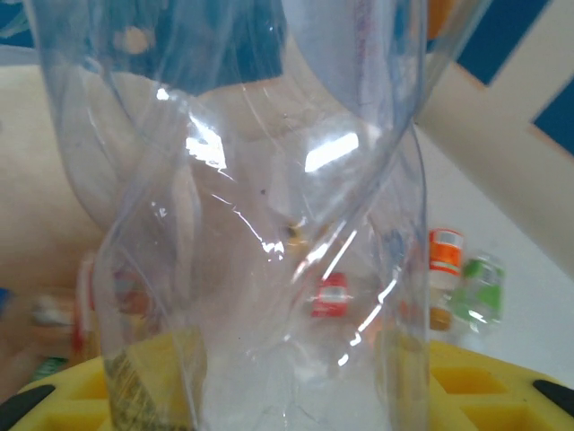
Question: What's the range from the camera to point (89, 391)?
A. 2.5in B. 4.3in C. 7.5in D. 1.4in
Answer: A

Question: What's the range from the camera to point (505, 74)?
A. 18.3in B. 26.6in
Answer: B

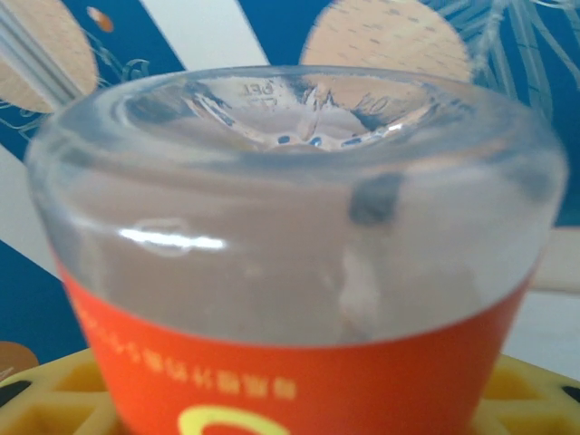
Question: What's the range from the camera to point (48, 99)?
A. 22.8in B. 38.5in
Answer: A

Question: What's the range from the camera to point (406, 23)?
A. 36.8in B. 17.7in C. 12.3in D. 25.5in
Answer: C

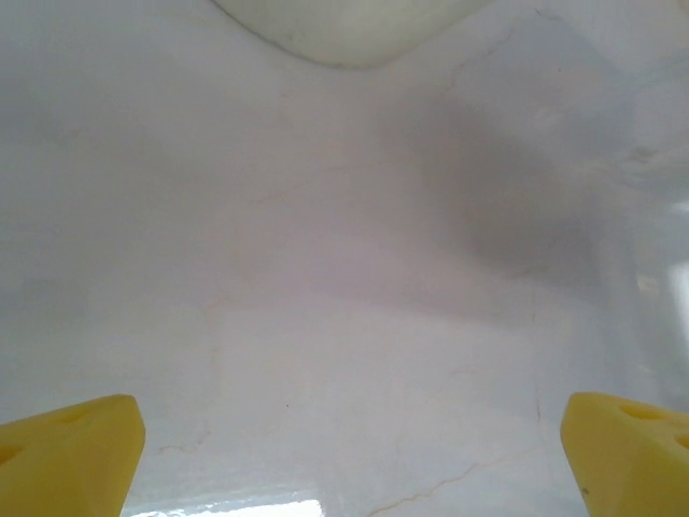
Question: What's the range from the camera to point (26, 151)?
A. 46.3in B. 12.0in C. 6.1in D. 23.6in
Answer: C

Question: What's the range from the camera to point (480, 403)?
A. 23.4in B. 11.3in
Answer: B

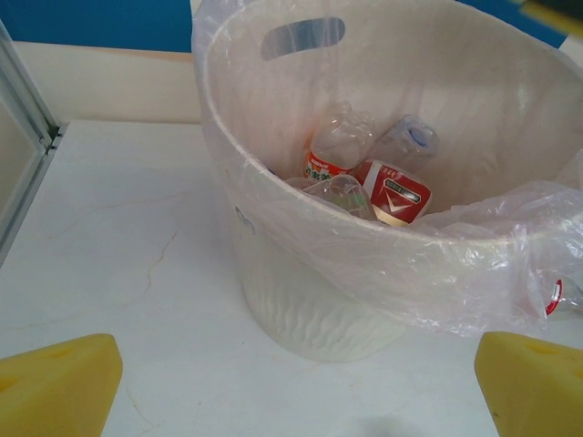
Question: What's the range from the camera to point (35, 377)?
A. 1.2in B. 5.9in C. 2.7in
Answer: C

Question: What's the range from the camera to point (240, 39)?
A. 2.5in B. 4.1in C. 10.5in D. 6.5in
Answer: C

